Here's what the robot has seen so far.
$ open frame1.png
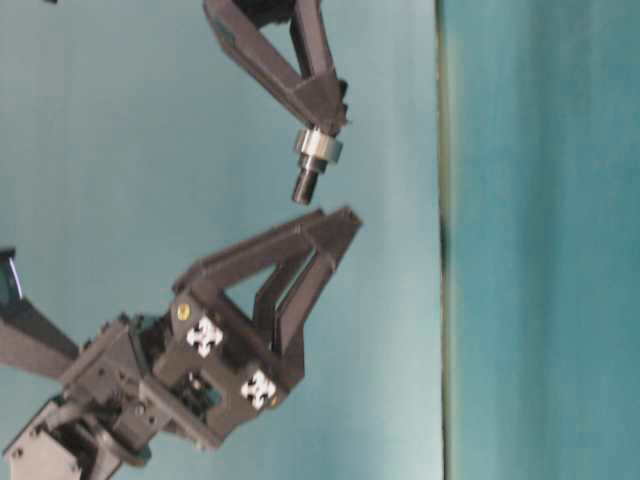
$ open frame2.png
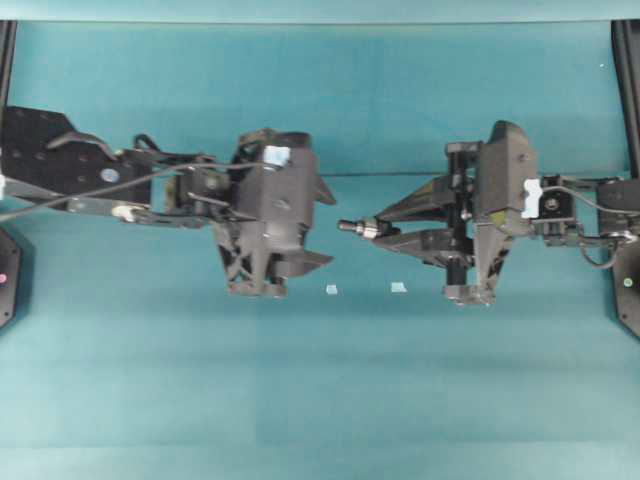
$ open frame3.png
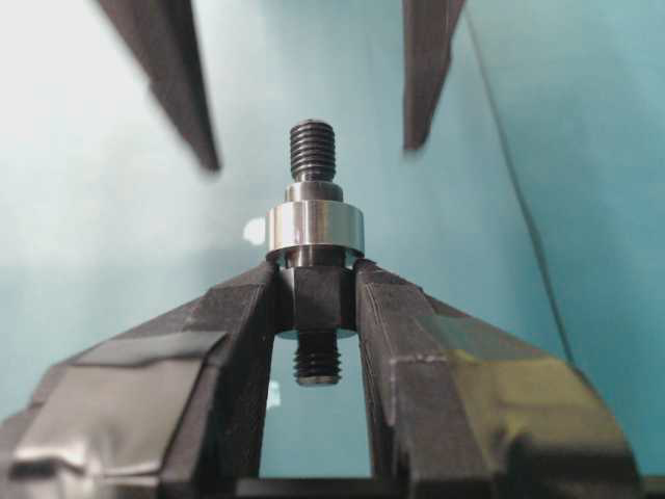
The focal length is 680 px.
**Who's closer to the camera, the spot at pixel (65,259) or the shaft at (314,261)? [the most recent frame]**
the shaft at (314,261)

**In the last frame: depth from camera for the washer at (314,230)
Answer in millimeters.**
156 millimetres

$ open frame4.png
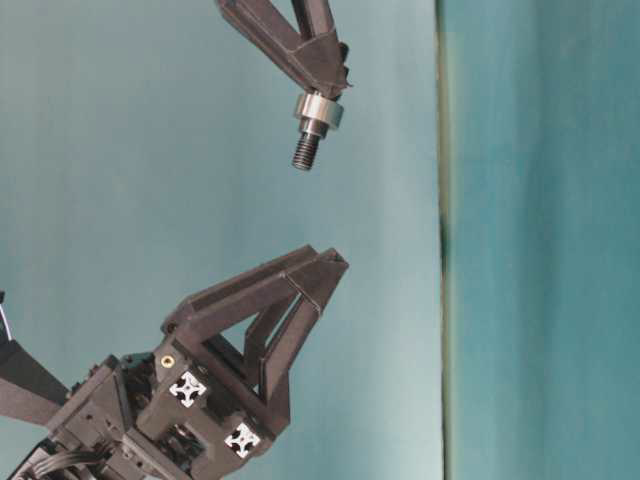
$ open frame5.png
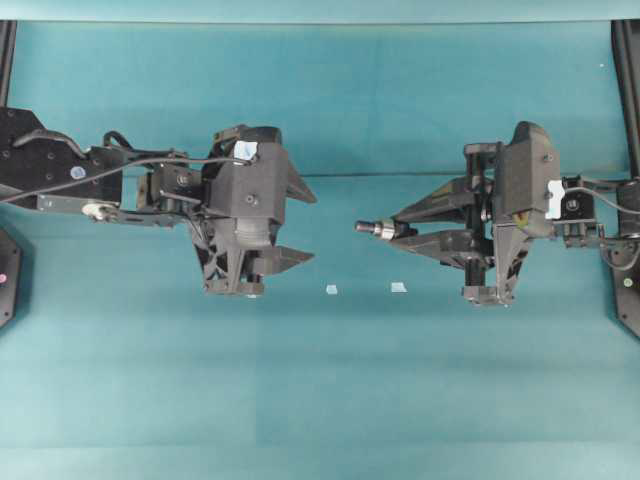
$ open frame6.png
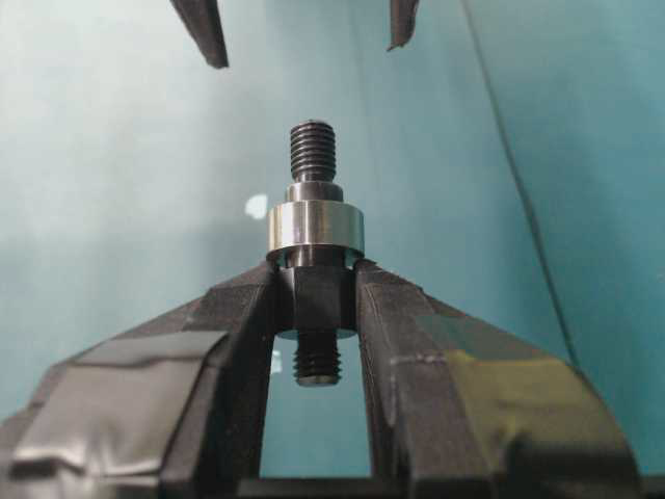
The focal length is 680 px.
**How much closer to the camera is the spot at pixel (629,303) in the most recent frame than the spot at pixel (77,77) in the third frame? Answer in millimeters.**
81 millimetres

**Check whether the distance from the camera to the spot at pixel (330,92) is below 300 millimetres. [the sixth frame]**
no

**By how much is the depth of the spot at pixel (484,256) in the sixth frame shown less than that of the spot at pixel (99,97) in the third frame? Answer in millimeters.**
58 millimetres

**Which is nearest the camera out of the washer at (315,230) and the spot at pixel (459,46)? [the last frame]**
the washer at (315,230)

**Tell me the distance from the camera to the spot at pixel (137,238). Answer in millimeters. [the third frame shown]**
361 millimetres

